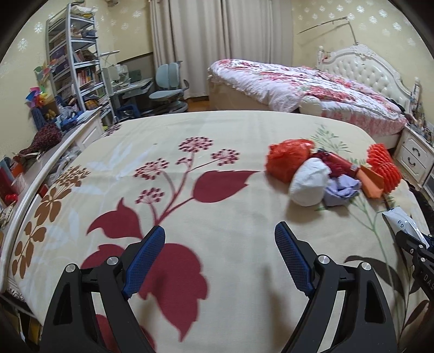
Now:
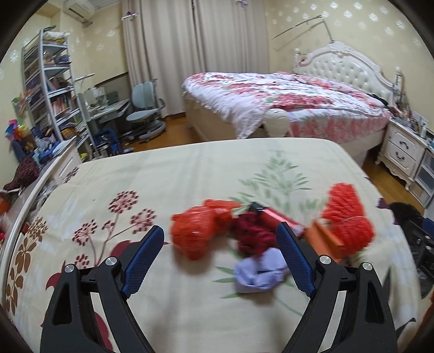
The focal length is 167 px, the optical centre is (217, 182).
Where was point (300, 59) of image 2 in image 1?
[323, 56]
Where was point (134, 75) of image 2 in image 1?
[159, 56]
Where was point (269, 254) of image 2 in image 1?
[342, 177]
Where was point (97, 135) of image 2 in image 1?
[119, 109]
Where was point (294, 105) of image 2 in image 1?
[324, 96]
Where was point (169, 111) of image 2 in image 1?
[191, 93]
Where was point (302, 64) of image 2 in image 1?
[325, 61]
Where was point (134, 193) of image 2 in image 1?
[206, 138]
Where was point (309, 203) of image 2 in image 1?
[352, 160]
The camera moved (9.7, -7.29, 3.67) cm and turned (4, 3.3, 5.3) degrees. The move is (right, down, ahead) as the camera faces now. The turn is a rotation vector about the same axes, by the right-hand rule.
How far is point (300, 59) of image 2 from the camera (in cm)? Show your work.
Match in image 1: (323, 56)
Lens distortion: too large to triangulate
Estimated depth ≈ 199.3 cm
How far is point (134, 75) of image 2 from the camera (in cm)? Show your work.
Match in image 1: (159, 56)
Lens distortion: too large to triangulate
Estimated depth ≈ 194.9 cm
